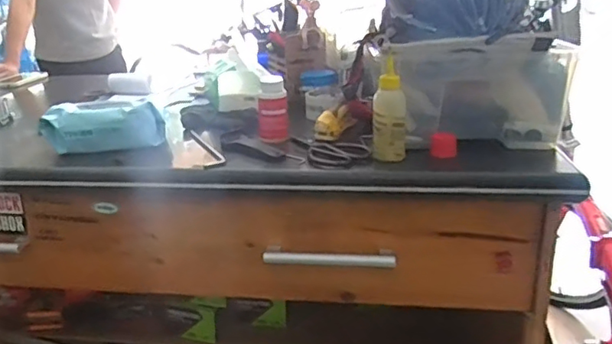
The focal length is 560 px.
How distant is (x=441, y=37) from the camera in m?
0.79

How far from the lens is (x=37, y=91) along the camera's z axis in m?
2.02

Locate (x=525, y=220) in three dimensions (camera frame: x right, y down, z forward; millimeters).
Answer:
(289, 64, 772)

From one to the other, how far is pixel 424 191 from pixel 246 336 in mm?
636

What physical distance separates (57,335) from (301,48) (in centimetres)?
92.3

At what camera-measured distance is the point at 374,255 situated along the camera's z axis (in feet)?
2.64

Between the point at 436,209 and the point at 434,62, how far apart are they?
19.8 cm

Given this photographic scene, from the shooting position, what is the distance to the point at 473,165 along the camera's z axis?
0.90 m

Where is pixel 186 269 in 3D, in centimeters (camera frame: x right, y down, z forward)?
(-18.7, 15.3, 86.1)

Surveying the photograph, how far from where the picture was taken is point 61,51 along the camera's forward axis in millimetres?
1969

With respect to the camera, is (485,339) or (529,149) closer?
(529,149)

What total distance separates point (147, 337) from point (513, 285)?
0.80 metres

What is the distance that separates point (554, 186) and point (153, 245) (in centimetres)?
56.4

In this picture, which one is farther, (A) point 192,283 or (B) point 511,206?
(A) point 192,283

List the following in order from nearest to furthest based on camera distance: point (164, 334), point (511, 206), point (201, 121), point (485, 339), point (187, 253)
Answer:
point (511, 206)
point (187, 253)
point (201, 121)
point (485, 339)
point (164, 334)

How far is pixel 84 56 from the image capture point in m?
1.99

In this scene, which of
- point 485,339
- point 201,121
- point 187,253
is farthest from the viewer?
point 485,339

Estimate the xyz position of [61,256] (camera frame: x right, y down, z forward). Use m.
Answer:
(-0.402, 0.139, 0.887)

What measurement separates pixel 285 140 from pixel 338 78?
26.4 cm

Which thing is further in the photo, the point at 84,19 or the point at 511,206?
the point at 84,19

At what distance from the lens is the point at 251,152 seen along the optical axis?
80.7 cm

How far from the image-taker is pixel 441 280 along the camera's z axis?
2.694 feet

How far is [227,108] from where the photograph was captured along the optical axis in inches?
38.41
